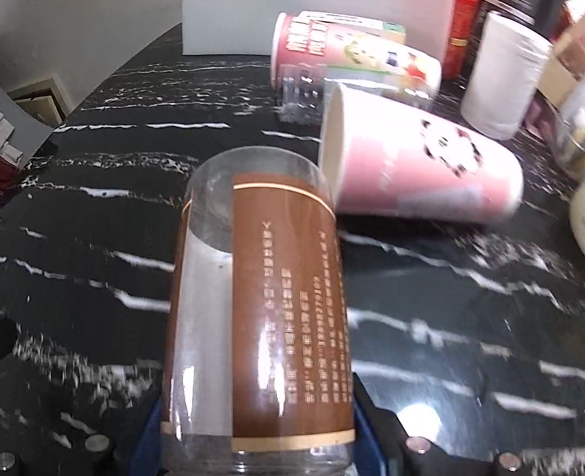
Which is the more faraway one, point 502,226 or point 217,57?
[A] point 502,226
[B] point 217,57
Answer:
[B]
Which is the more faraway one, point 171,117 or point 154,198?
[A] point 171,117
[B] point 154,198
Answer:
[A]
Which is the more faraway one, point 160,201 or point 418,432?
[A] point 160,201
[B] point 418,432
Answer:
[A]
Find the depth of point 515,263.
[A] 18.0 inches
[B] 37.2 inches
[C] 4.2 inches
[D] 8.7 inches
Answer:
[D]
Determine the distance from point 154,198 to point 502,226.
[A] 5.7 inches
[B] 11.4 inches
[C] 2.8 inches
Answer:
[B]
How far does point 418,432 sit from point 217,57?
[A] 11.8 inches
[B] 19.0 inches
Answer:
[B]
